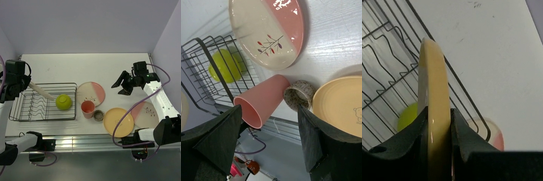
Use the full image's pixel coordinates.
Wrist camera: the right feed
Is the spot at pixel 484,150 farther from the camera than the cream plate at 432,80, or is it the other way around?
Answer:
The cream plate at 432,80.
Is the spot at pixel 469,150 farther from the camera than the spot at pixel 515,21, or is it the other way around?
Answer:
The spot at pixel 515,21.
Is the spot at pixel 436,101 farther from the camera than the spot at pixel 526,115, or is it the other way around?
Answer:
The spot at pixel 526,115.
Is the spot at pixel 371,144 farther from the camera than the spot at pixel 527,20, or is it the other way around?
Answer:
The spot at pixel 527,20.
The spot at pixel 515,21 is how far from the spot at pixel 526,115 in centimetres?
Answer:
30.8 centimetres.
